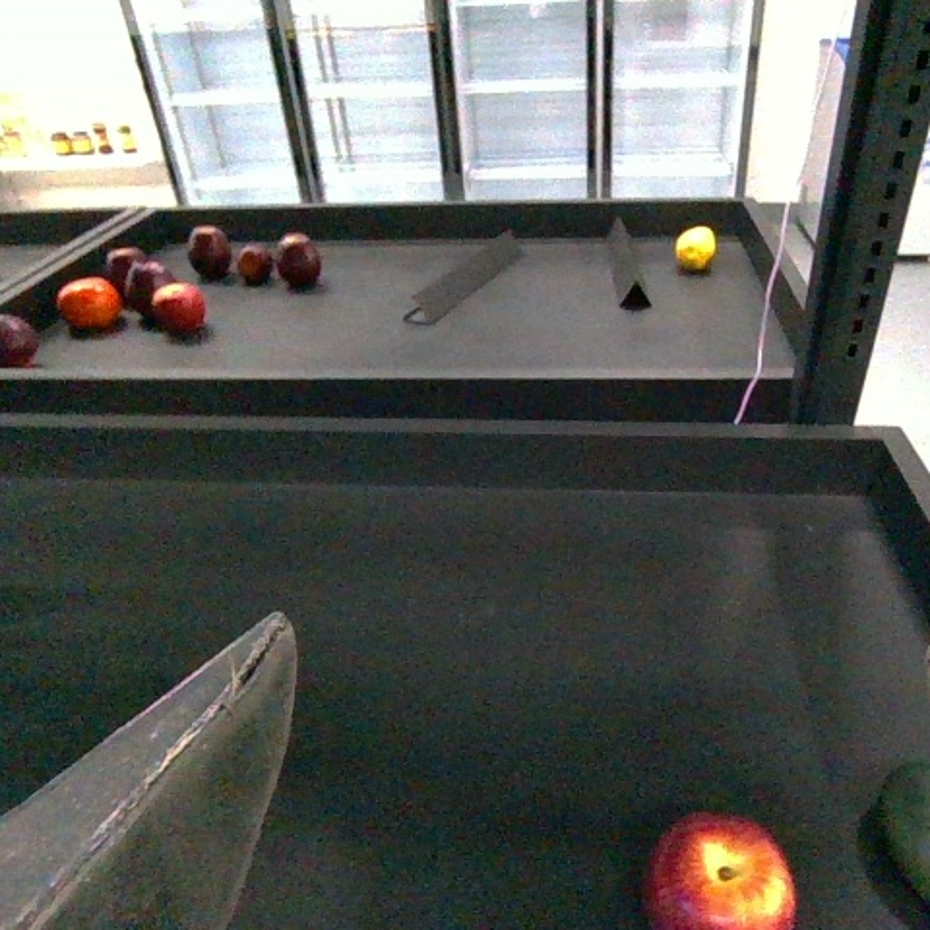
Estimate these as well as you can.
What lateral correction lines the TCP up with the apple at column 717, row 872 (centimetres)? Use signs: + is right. 8.3
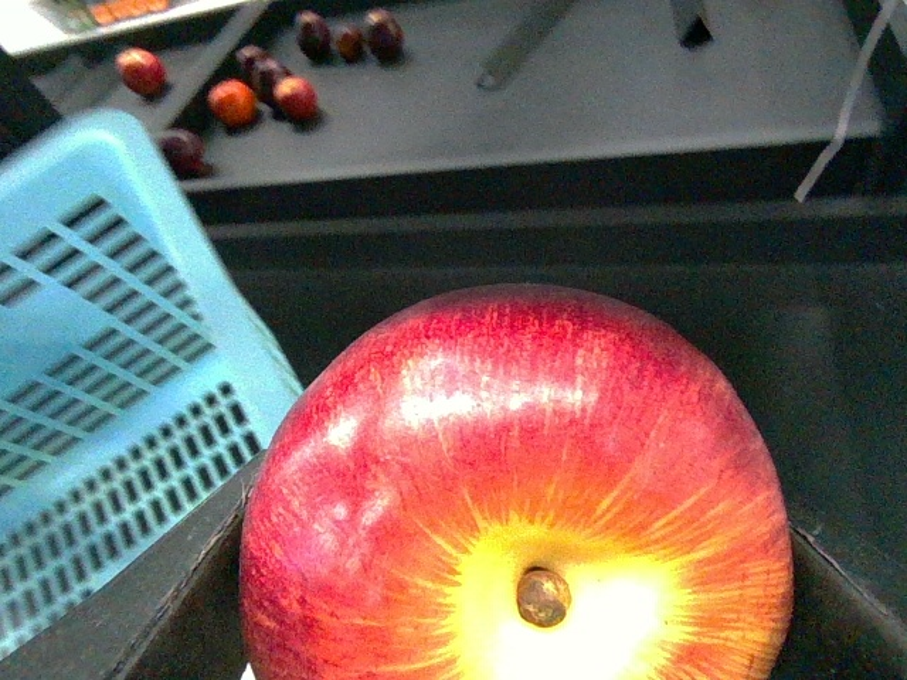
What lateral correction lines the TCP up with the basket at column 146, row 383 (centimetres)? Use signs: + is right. -22.9
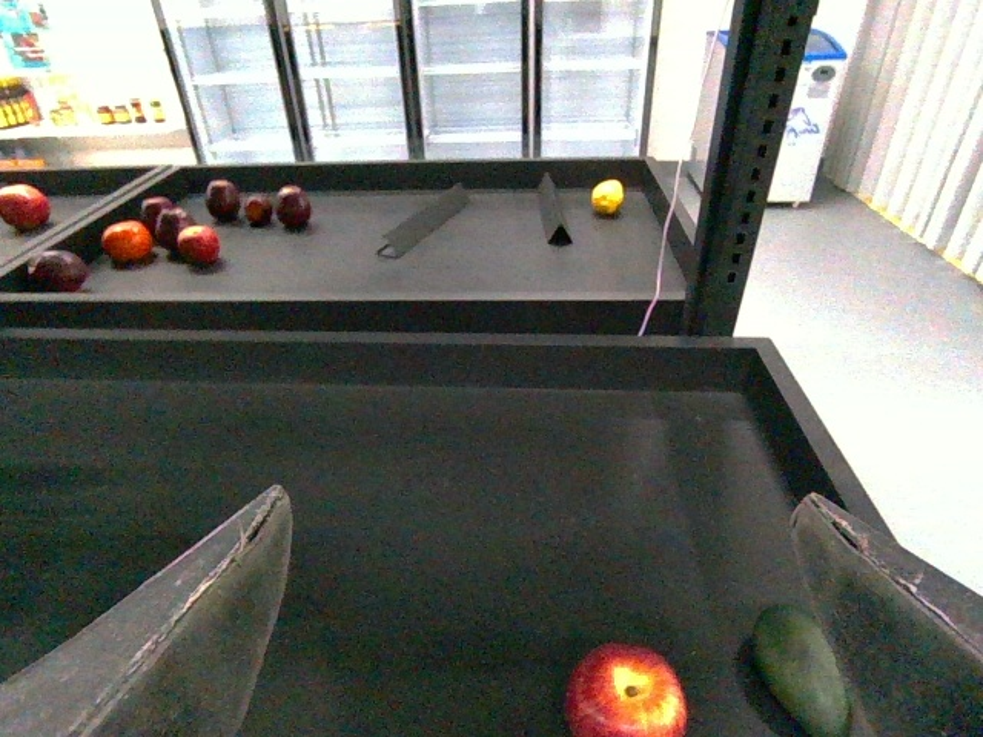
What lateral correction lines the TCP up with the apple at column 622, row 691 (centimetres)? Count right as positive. 8.1
